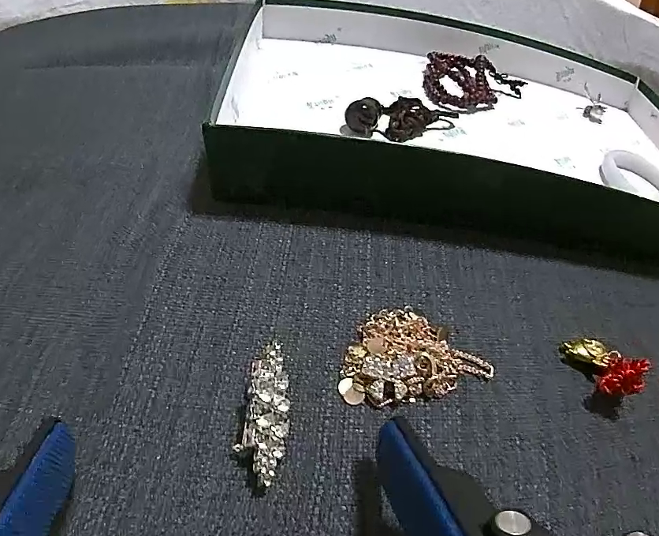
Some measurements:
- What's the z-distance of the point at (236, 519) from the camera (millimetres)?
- roughly 110 mm
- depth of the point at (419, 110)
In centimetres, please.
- roughly 25.6 cm
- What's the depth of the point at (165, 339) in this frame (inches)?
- roughly 5.7 in
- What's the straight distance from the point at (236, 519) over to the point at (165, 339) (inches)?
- roughly 2.4 in
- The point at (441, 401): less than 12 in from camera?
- yes
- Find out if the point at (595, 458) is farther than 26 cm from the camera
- no
